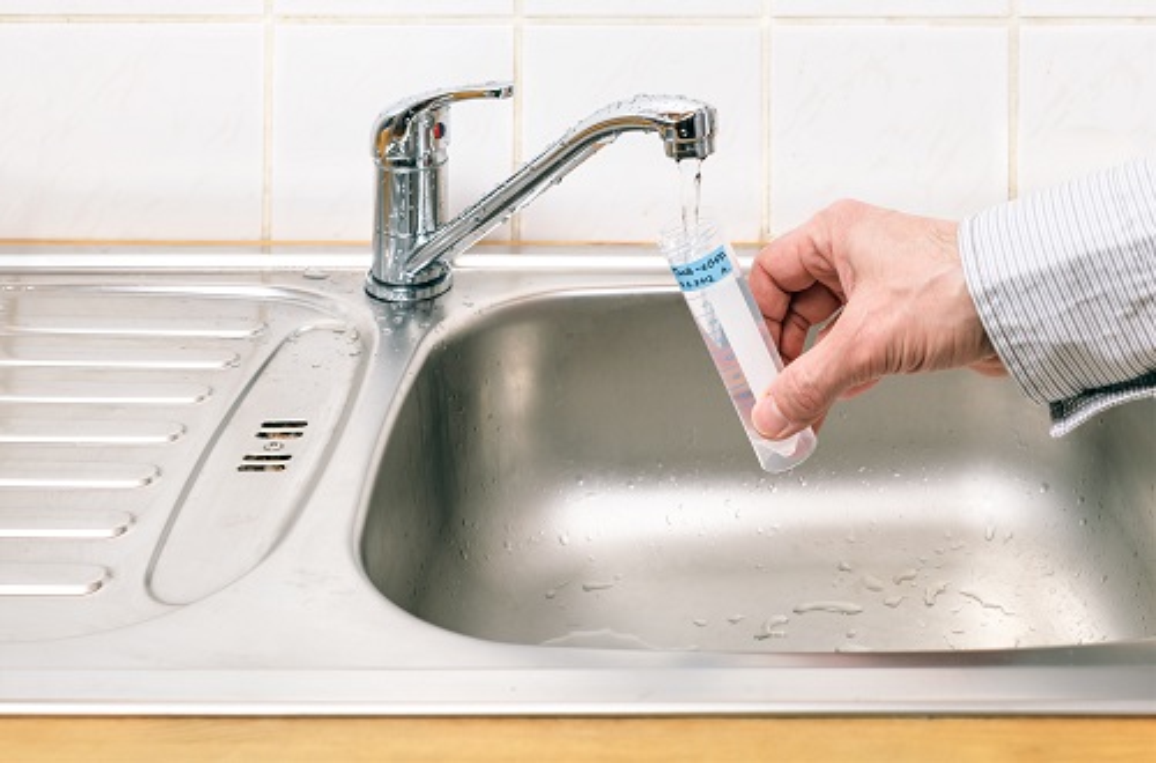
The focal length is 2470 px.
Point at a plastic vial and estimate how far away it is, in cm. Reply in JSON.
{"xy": [731, 331], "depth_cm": 115.7}
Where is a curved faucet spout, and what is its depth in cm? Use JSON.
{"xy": [544, 174], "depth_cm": 132.5}
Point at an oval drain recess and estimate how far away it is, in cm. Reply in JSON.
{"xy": [257, 465], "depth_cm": 118.4}
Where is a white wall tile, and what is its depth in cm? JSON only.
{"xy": [641, 158], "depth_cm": 147.5}
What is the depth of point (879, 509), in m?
1.41
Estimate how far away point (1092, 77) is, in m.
1.46
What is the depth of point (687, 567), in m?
1.38
